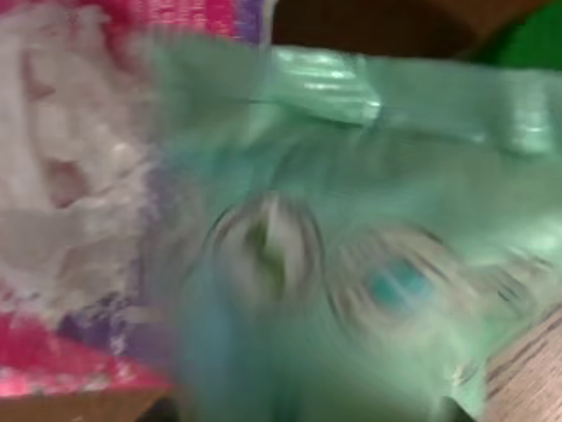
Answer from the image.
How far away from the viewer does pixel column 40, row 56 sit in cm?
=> 15.4 cm.
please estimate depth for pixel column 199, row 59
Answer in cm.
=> 14.9 cm.
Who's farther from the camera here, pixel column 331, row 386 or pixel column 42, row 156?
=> Pixel column 42, row 156.
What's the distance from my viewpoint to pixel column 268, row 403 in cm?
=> 8.2 cm.
